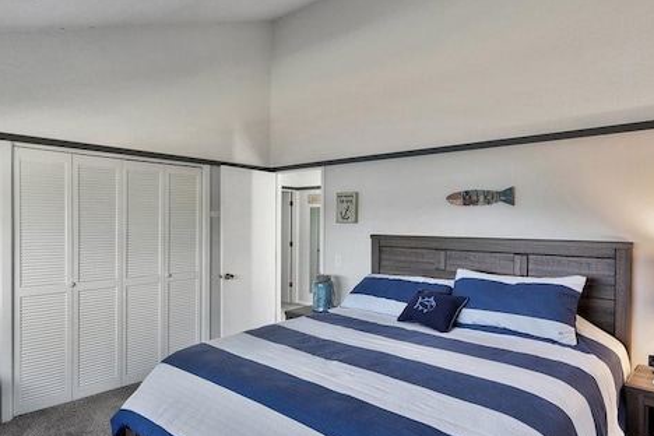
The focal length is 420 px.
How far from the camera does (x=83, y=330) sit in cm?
359

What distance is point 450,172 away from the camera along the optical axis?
133 inches

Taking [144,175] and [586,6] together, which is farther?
[144,175]

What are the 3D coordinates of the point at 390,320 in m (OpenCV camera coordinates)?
(0.45, 0.72, 2.89)

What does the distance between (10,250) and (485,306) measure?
11.0ft

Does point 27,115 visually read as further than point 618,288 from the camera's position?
Yes

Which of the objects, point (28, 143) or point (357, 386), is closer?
point (357, 386)

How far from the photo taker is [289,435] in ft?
4.86

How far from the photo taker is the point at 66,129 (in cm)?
344

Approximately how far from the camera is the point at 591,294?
2.61 metres

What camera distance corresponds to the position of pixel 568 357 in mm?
2038

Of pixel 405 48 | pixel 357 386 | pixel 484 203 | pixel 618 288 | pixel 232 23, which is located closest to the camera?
pixel 357 386

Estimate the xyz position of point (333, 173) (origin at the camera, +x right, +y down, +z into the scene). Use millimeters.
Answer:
(78, -447, 4315)

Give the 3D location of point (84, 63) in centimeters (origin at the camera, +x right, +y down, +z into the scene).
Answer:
(-192, -123, 352)

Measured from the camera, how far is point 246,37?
465 centimetres

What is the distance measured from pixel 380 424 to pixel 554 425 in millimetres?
626

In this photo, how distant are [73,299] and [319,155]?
8.27 feet

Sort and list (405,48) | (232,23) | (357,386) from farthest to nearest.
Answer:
(232,23), (405,48), (357,386)

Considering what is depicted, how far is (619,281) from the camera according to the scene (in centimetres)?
249

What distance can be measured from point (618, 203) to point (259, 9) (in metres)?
3.65

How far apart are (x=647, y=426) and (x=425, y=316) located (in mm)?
1280

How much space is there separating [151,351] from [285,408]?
285 centimetres

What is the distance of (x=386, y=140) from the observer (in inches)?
152
